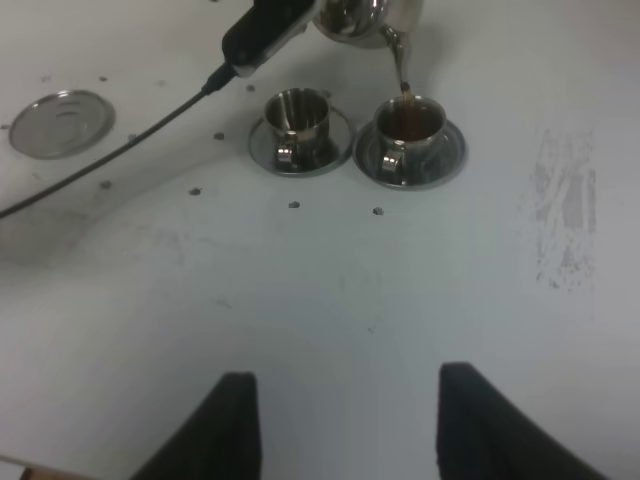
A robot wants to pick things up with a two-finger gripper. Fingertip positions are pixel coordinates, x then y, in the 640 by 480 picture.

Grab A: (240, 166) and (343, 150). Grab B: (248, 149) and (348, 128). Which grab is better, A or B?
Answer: B

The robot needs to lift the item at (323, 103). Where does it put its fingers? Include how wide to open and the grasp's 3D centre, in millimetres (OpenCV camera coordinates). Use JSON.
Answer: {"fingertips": [[250, 146], [344, 132]], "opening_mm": 83, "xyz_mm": [-22, -89, 530]}

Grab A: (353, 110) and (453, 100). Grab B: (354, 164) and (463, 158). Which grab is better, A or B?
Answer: B

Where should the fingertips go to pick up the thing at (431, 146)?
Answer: [[357, 164], [461, 157]]

